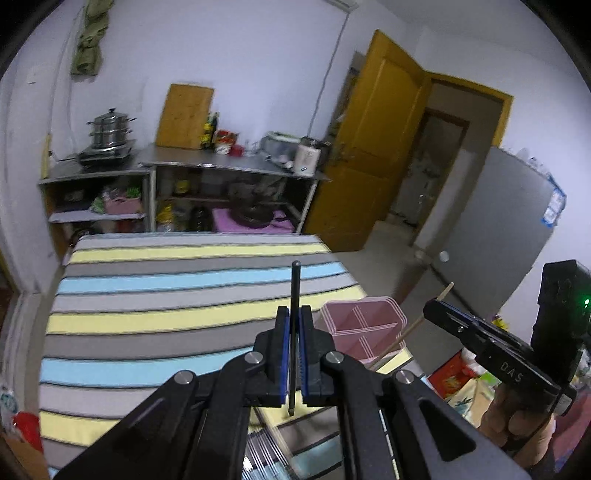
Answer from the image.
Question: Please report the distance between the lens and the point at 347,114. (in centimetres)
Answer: About 127.1 centimetres.

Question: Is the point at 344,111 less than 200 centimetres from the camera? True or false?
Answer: true

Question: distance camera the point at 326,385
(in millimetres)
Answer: 69 millimetres from the camera.

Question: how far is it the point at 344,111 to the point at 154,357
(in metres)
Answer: About 1.650 metres, straight-line.

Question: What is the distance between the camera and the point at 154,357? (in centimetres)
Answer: 29.0 centimetres.

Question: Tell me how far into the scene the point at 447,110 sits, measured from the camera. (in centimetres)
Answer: The point at 447,110 sits about 200.5 centimetres away.

